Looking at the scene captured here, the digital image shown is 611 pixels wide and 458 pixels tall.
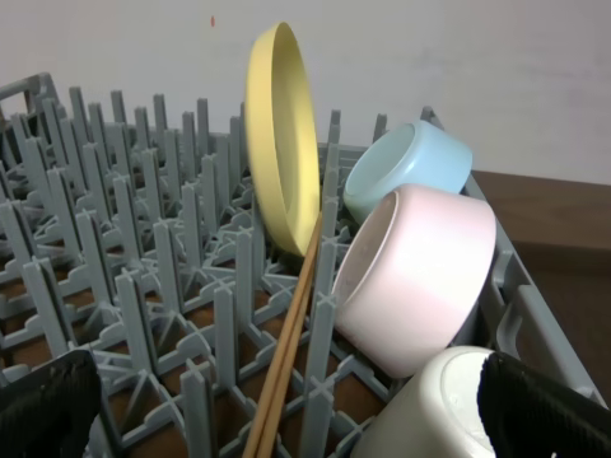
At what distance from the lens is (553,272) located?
401mm

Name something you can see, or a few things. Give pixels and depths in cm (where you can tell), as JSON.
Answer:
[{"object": "white bowl", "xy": [415, 280], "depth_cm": 20.8}, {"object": "wooden chopsticks", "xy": [288, 350], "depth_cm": 26.8}, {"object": "yellow plate", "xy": [281, 140]}, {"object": "grey dish rack", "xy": [65, 255], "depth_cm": 34.5}, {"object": "small pale cup", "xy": [448, 407], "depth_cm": 15.2}, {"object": "light blue bowl", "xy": [409, 166], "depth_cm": 32.2}]

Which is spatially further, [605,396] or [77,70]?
[77,70]

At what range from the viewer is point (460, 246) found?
0.207 meters

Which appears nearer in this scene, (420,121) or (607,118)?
(420,121)

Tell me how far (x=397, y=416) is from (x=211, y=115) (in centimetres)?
51.9

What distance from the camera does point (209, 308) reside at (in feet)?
1.048

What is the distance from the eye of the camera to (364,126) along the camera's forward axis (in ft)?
1.907

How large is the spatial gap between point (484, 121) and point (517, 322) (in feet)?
1.323

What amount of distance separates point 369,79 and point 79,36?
40.3cm

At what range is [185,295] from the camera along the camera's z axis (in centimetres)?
32.6

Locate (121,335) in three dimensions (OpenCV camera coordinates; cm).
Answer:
(-12.8, 7.4, 28.0)

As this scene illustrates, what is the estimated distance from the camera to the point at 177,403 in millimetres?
236

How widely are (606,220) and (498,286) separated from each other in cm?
34.8

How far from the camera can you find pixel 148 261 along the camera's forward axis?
0.347 metres

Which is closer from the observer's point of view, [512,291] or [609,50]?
[512,291]

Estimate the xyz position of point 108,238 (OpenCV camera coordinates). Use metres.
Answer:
(-0.178, 0.009, 0.364)

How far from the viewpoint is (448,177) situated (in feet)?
1.071
